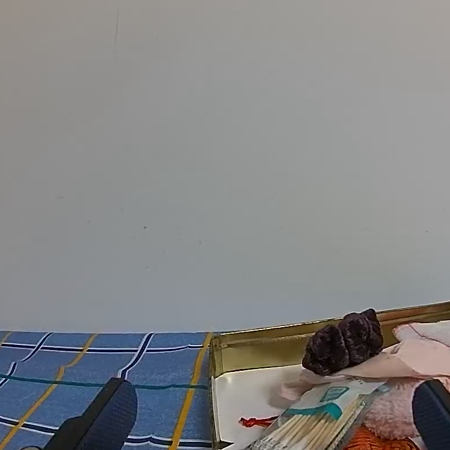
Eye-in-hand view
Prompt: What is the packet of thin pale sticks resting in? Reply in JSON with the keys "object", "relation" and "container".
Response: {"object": "packet of thin pale sticks", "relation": "in", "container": "gold-rimmed box"}

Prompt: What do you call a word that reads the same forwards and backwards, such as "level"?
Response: A palindrome

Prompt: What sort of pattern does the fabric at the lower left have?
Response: It has a plaid pattern of crossing lines on a blue background.

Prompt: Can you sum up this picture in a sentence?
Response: Two dark gripper tips reach in at the bottom of a view of a plain pale wall, with a blue plaid cloth and a gold-rimmed box of soft pink items, a dark fuzzy item and a packet of sticks below it.

